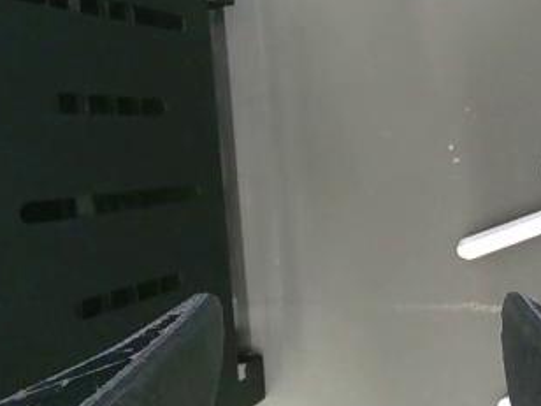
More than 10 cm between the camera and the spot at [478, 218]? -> Yes.
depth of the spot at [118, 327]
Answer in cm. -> 23.2 cm.
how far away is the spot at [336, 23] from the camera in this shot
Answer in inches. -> 10.7 in.
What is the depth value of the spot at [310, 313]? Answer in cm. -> 28.9 cm.
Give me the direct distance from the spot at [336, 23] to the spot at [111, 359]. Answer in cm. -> 19.5 cm.
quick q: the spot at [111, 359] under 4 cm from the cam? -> No.
